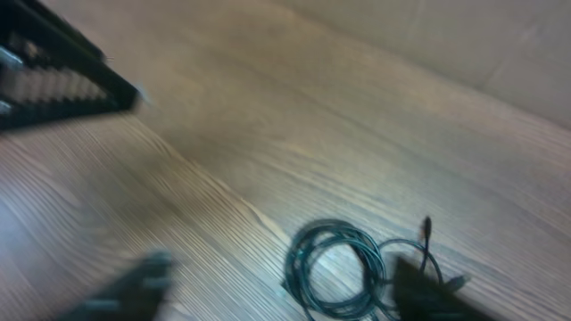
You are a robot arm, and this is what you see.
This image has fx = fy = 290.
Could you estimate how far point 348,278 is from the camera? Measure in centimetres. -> 38.1
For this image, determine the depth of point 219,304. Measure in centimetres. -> 38.4
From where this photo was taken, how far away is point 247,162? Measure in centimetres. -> 46.7
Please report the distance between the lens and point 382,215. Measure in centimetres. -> 41.1
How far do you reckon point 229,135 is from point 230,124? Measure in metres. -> 0.023
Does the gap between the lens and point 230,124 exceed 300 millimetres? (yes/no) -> Yes.
